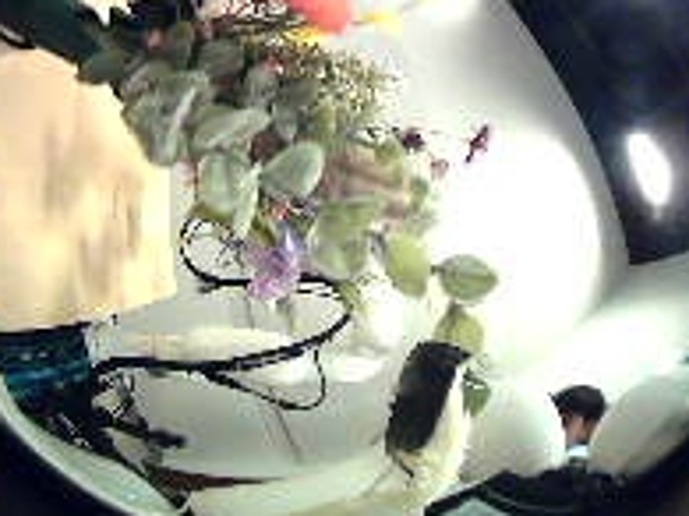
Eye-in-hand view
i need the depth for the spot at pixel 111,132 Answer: About 1.6 feet from the camera.
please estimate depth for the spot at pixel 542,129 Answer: The spot at pixel 542,129 sits about 5.4 feet away.
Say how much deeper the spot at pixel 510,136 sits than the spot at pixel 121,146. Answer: by 3.5 feet
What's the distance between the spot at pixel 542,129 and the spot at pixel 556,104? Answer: Straight line: 1.3 feet.
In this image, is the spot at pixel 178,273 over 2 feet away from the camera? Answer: Yes.
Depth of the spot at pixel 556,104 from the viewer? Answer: Close to 5.5 feet.
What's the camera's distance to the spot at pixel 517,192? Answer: Depth: 5.2 feet.
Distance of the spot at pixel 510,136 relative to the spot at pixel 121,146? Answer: Straight line: 6.9 feet.
